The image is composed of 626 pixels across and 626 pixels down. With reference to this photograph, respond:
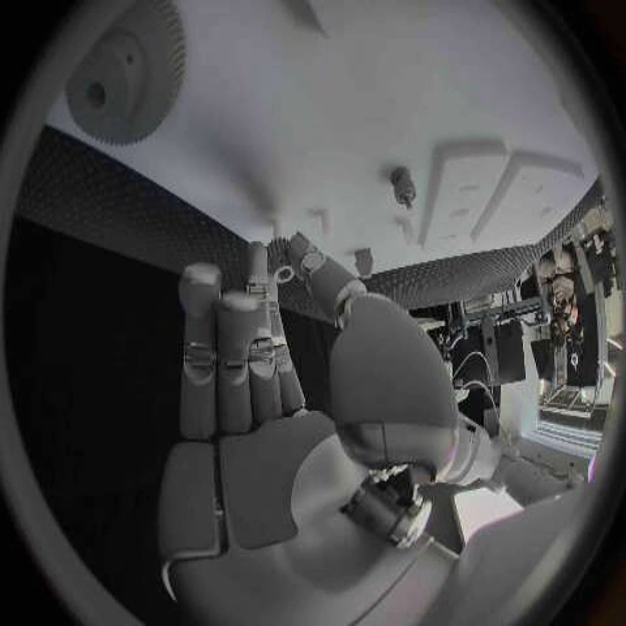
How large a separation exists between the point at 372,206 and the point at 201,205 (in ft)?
0.425

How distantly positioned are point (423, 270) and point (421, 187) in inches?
7.39

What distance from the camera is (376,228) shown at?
5.96 inches

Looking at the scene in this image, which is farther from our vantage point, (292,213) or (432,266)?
(432,266)

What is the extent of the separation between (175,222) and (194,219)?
0.019 meters

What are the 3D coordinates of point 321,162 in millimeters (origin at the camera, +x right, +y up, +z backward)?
(8, 70, -89)

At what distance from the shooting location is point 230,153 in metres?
0.076

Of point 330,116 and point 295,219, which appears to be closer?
point 330,116

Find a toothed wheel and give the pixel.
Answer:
(124, 72)

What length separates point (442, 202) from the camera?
0.104 metres

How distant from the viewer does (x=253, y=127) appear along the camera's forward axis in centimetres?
6.5

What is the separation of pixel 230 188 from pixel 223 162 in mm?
19

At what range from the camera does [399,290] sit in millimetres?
345

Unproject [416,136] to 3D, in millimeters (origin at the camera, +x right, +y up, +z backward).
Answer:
(59, 76, -66)

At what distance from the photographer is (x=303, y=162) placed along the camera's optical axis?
0.290 feet

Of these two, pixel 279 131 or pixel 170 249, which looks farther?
pixel 170 249

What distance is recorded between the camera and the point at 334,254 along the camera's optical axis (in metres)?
0.195

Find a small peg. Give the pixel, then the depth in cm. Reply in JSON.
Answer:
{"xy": [403, 187], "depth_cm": 8.8}

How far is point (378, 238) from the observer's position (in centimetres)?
16.6
